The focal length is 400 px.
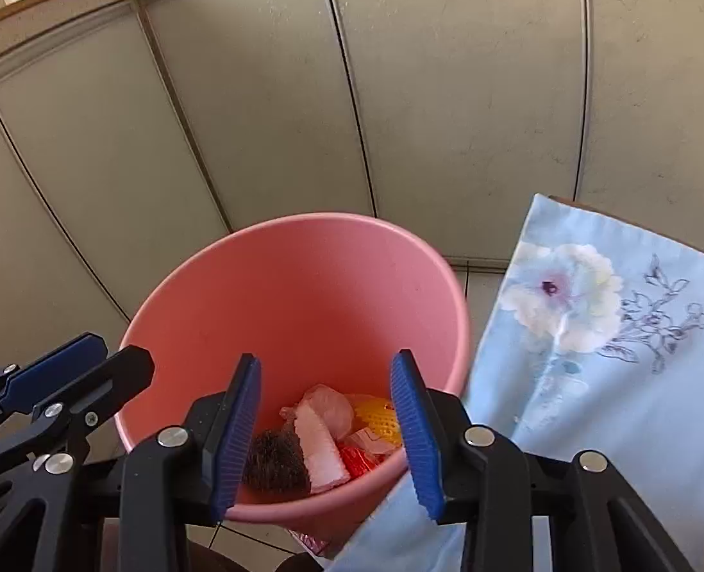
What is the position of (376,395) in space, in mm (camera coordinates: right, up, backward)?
(26, -114, -400)

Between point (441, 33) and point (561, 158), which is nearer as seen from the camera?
point (441, 33)

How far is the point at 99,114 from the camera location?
0.531 metres

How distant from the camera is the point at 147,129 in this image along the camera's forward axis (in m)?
0.649

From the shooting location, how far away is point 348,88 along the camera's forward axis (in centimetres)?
61.5

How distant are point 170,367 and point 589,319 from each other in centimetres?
28.7

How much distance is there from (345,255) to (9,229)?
0.500 metres

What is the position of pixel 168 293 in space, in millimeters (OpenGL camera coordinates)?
(-139, -7, -277)

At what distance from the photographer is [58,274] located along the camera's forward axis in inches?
19.84

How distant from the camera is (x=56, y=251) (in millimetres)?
496

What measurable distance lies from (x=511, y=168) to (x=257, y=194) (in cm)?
54.1

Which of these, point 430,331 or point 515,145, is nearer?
point 430,331

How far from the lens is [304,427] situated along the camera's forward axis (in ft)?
1.109

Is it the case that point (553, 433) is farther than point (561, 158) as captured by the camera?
No

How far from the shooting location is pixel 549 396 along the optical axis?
0.574 feet

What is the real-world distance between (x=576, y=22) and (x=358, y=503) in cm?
64.2

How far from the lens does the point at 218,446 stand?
0.258 feet

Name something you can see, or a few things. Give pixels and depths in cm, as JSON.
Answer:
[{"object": "blue floral cloth", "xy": [644, 351], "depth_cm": 17.5}, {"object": "steel wool", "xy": [275, 463], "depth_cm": 31.6}]
